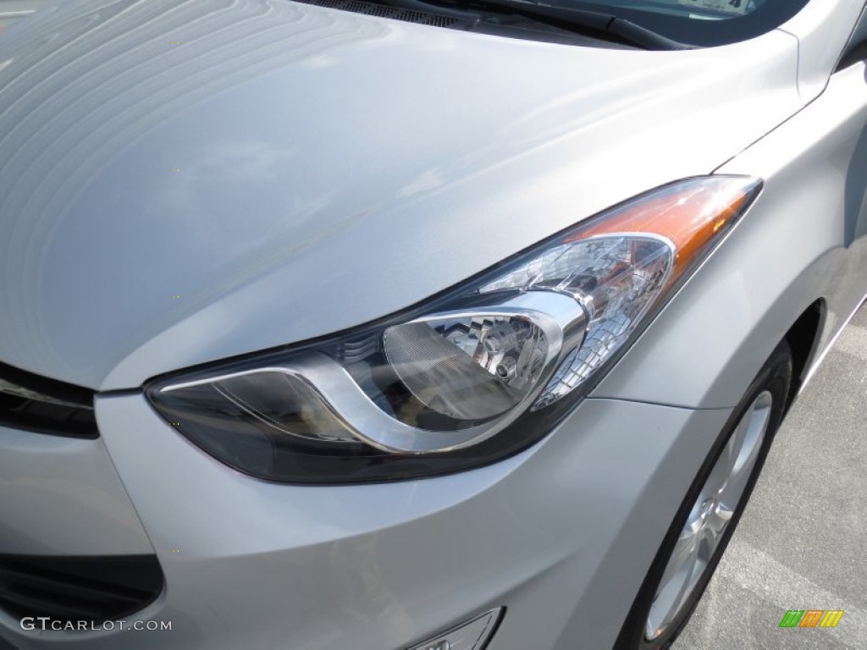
From the viewpoint of this photo, the point at [352, 448] is 1.22m away.
From the lens, the clear headlight housing is about 1.25m away.
Measured point to point, the point at [352, 448] and the clear headlight housing located at [458, 354] are 0.14m apart.
Along the camera's viewing axis, the point at [606, 357] is 1.27m out.
The real-world distance between the point at [726, 224] and the point at [606, 357] is approximately 0.23m.
By my estimate, the point at [726, 224] is 1.37m from the camera.
Measured from the camera, the point at [478, 287] is 1.27m away.
